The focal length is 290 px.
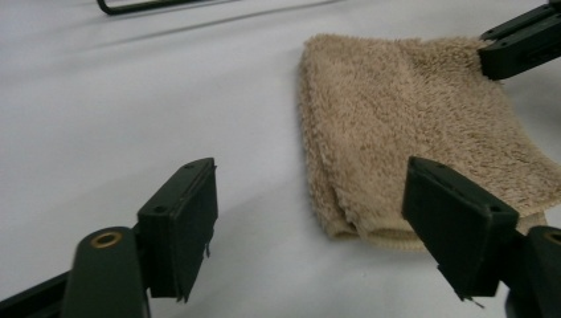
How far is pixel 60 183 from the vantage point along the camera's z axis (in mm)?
123

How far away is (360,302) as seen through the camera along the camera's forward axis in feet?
0.403

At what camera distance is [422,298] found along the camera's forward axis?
0.423 ft

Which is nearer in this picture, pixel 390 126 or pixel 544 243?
pixel 544 243

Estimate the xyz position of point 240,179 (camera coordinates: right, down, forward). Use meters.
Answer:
(-0.020, 0.010, 0.141)

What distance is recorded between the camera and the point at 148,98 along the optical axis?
15.4 centimetres

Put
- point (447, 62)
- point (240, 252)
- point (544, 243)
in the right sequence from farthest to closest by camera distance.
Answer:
point (447, 62)
point (240, 252)
point (544, 243)

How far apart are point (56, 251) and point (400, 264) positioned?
5.76 inches

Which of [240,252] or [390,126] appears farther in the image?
[390,126]

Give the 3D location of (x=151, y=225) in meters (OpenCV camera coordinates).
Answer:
(-0.030, 0.015, 0.066)

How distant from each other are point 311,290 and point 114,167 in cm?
10.4

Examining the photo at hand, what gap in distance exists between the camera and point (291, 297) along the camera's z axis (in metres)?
0.119

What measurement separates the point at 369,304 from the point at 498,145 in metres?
0.112

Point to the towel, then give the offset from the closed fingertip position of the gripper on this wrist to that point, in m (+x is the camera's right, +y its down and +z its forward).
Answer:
(412, 119), offset (0.066, -0.030, 0.051)

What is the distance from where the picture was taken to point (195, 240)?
79 millimetres

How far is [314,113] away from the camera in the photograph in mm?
160

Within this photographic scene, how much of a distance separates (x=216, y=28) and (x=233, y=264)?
0.152 m

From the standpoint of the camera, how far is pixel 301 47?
0.657 feet
